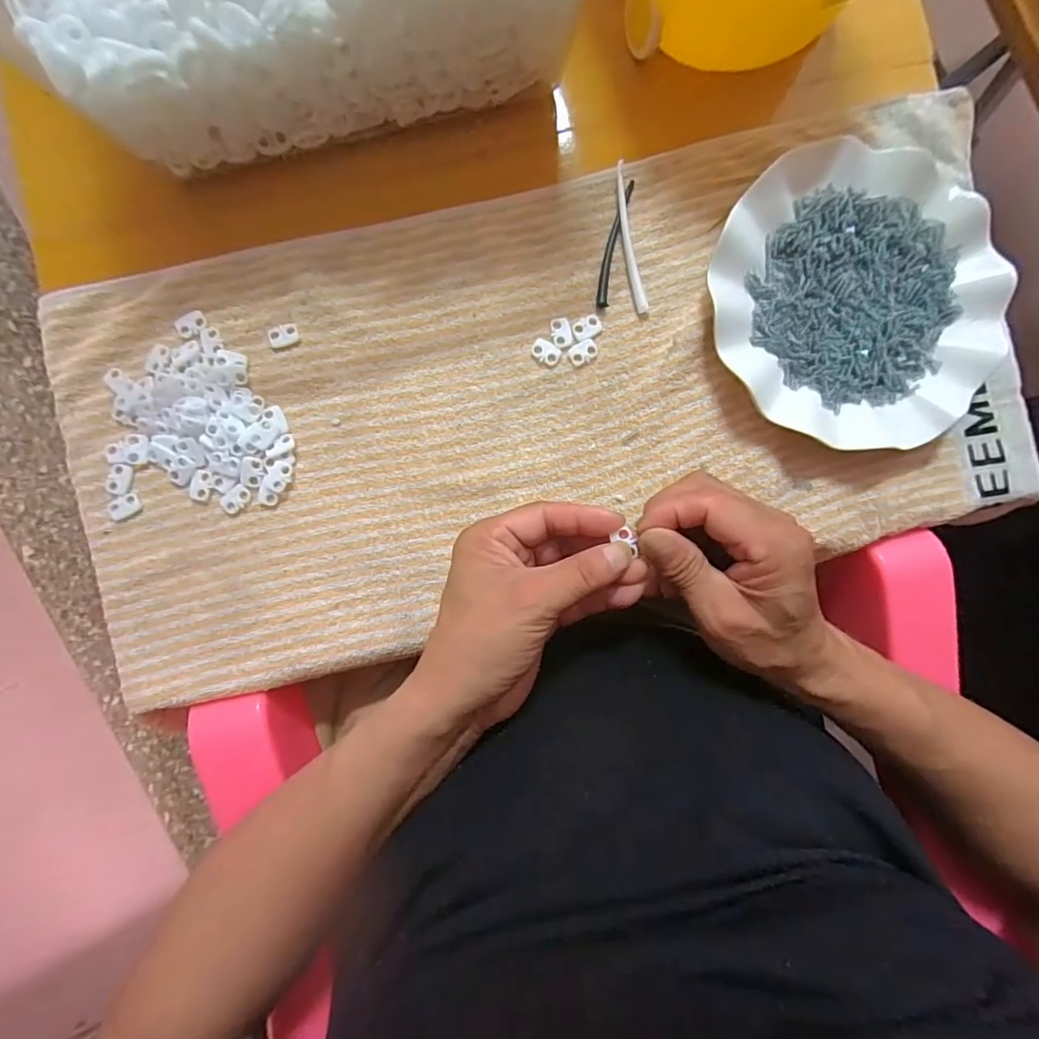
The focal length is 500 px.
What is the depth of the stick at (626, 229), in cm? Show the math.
Endpoints: (617, 165), (643, 317)
True size ≈ 9.8 cm
Size in the image = √((643 - 617)² + (317 - 165)²) = 154 px
Depth = focal length · true size / size in the image = 500 · 9.8 / 154 = 31.8 cm
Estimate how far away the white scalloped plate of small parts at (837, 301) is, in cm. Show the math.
Endpoints: (857, 138), (857, 451)
True size ≈ 19.6 cm
Size in the image = 451 - 138 = 313 px
Depth = focal length · true size / size in the image = 500 · 19.6 / 313 = 31.3 cm
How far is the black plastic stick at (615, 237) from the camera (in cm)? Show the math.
Endpoints: (629, 180), (600, 311)
True size ≈ 8.6 cm
Size in the image = √((629 - 600)² + (311 - 180)²) = 134 px
Depth = focal length · true size / size in the image = 500 · 8.6 / 134 = 32.1 cm
